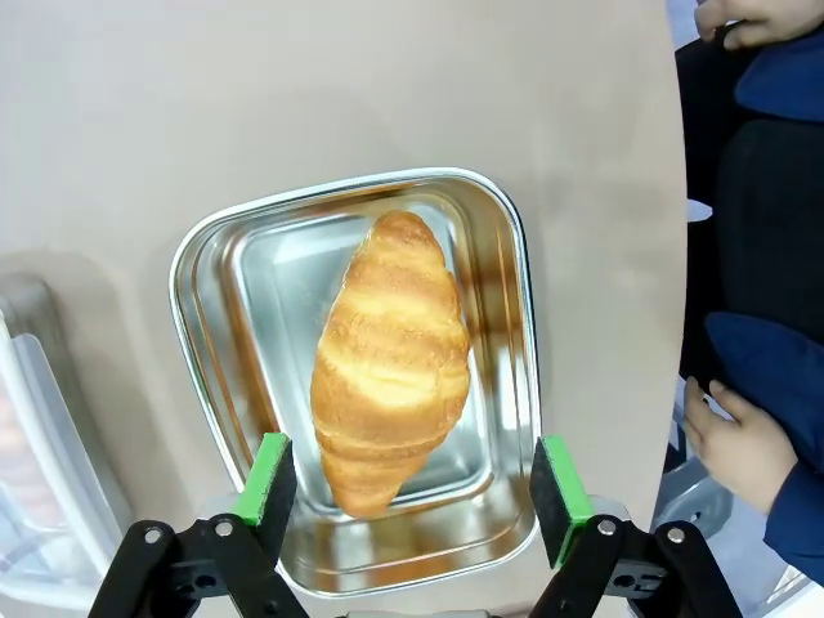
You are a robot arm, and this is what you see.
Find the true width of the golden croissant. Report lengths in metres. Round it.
0.07

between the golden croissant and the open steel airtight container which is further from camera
open steel airtight container

